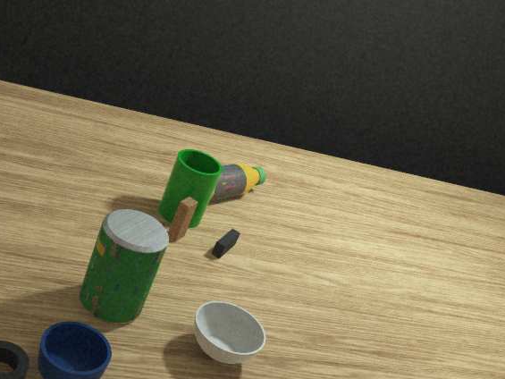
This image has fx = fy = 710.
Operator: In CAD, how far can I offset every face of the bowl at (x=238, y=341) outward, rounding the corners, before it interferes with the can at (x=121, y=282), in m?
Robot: Approximately 0.057 metres
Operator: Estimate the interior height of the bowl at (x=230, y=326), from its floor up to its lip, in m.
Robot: Approximately 0.034 metres
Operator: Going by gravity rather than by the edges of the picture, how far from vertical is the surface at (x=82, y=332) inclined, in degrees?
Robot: Approximately 5 deg
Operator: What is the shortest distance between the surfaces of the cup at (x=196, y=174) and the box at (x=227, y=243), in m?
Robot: Approximately 0.046 metres
